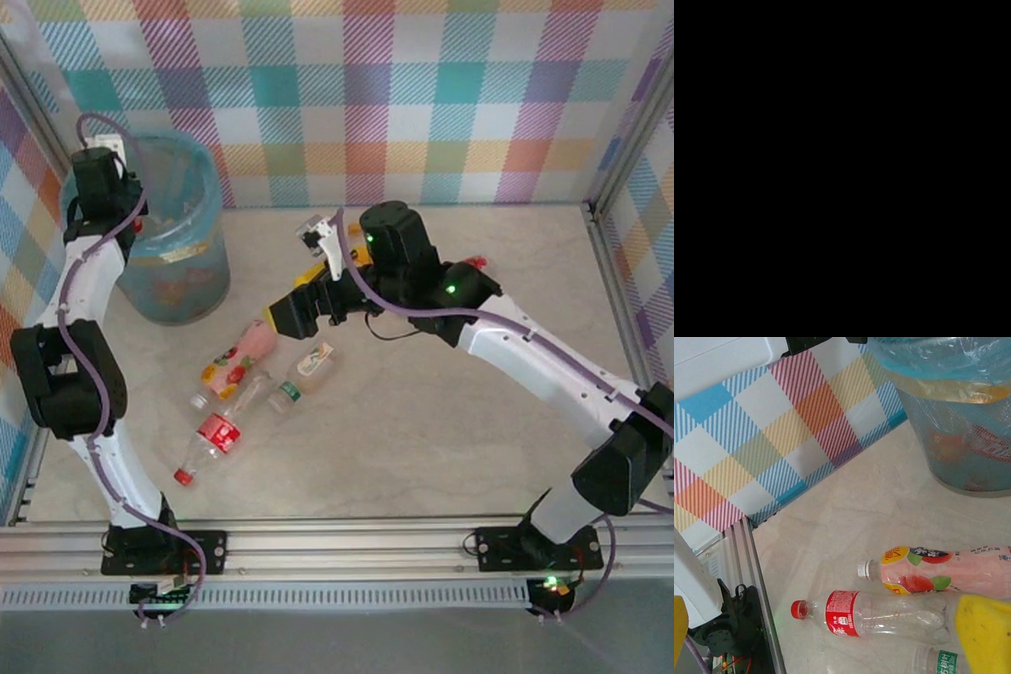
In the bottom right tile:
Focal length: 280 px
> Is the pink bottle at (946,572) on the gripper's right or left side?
Looks like right.
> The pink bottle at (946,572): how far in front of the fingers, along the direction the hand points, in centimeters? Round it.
Around 21 centimeters forward.
